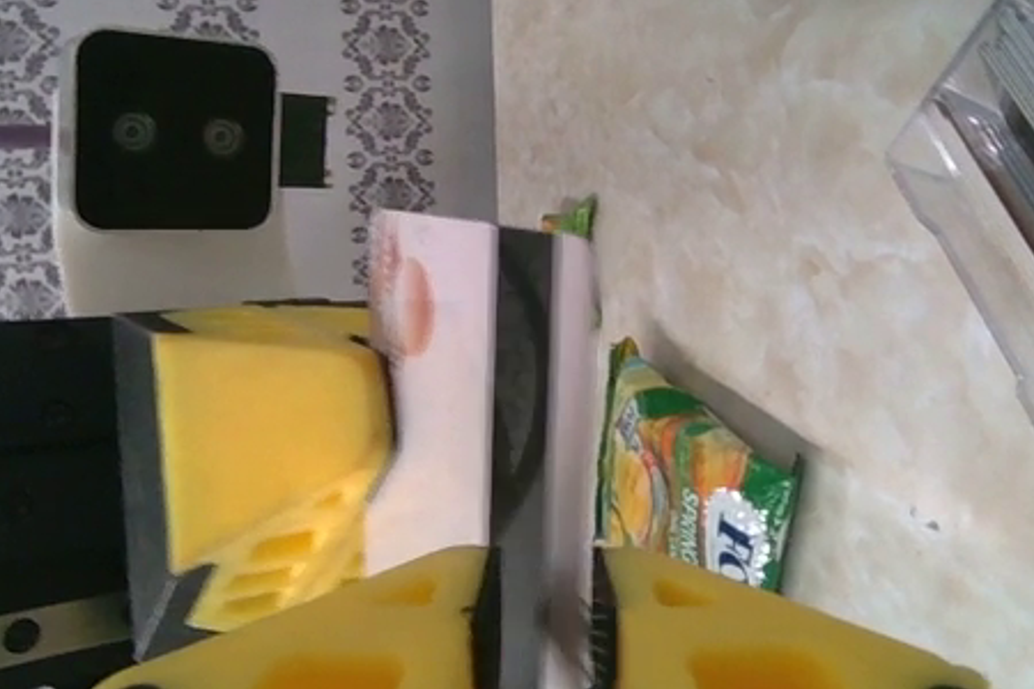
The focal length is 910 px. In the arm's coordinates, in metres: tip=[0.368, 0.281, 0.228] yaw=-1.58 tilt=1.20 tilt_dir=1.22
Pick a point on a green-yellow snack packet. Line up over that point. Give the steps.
Green-yellow snack packet: at (688, 492)
Where the gripper would land: (548, 590)
Error right in the image ≈ -0.266 m (measured in the arm's xy plane; from this camera angle, the point appears right of the landing spot)
Error up in the image ≈ -0.121 m (measured in the arm's xy plane; from this camera angle, the point appears above the landing spot)
Image right, in the arm's axes = (cos(yaw), sin(yaw)) = (cos(-1.58), sin(-1.58)) = (-0.009, -1.000)
Image up, in the arm's axes = (-sin(yaw), cos(yaw)) = (1.000, -0.009)
Move = error right × image right + error up × image up = -0.266 × (-0.009, -1.000) + (-0.121) × (1.000, -0.009) = (-0.119, 0.267) m
Target = tip + move = (0.368, 0.281) + (-0.119, 0.267) = (0.249, 0.548) m
Distance to move = √((-0.119)² + 0.267²) = 0.292 m
Lined up to begin with (within 0.02 m)? 0.292 ≥ 0.02, so no
